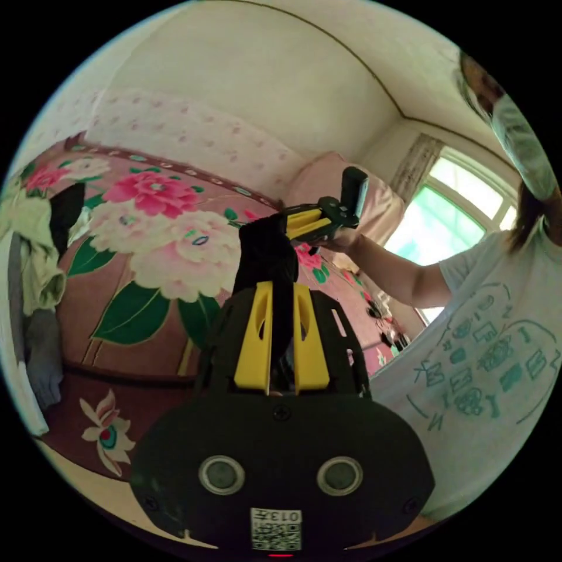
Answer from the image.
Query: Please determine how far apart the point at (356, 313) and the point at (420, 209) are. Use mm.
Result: 1330 millimeters
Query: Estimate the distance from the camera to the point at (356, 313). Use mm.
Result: 1060 millimeters
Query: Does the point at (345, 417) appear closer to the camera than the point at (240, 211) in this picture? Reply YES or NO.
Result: YES
